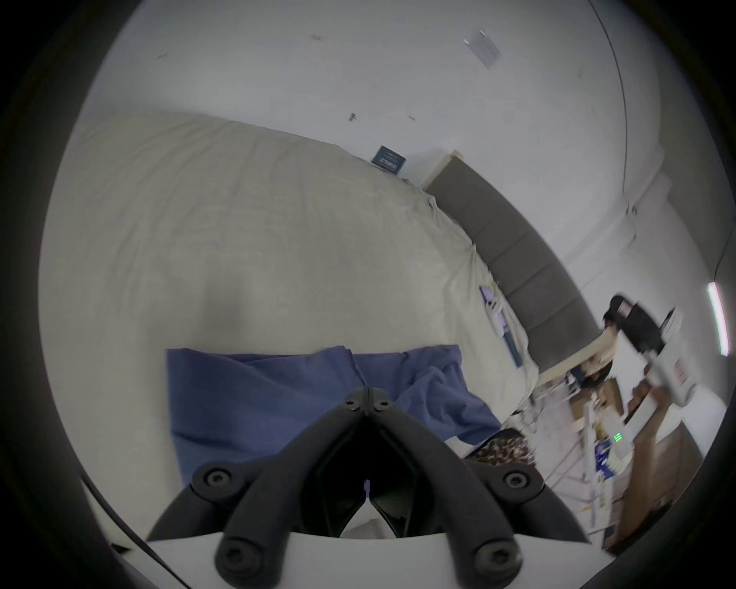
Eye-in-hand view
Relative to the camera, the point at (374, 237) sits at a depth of 0.52m.
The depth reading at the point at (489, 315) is 0.65m.
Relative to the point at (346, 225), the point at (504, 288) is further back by 0.29m.
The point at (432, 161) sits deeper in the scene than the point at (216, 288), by 0.89m.
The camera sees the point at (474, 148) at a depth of 1.08m.
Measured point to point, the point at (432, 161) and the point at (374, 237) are 0.97m apart.
